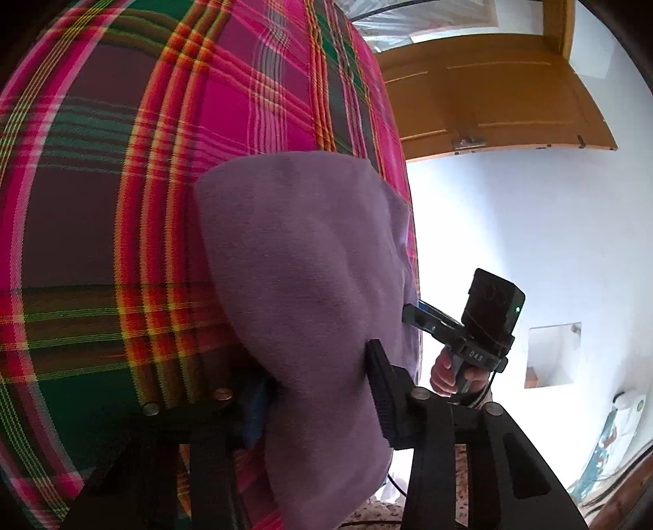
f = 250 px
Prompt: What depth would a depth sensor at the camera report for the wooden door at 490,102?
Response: The wooden door at 490,102 sits about 943 mm away.

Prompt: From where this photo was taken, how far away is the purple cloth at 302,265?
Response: It's roughly 106 mm from the lens.

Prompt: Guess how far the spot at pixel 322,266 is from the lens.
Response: About 111 mm.

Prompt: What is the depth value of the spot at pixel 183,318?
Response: Estimated at 91 mm.

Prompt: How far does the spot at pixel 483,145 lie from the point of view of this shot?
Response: About 1009 mm.

